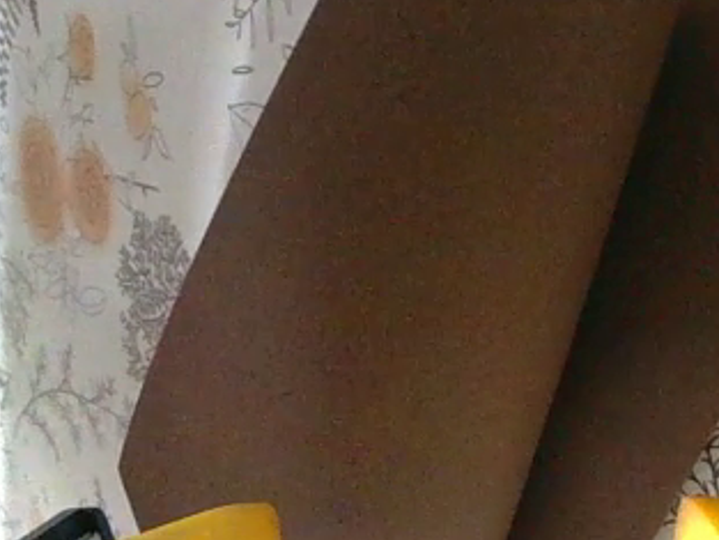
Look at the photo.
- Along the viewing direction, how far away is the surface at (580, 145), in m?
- About 0.085 m.
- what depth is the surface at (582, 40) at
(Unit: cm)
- About 8.1 cm.
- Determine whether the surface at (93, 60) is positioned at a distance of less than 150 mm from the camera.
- No.
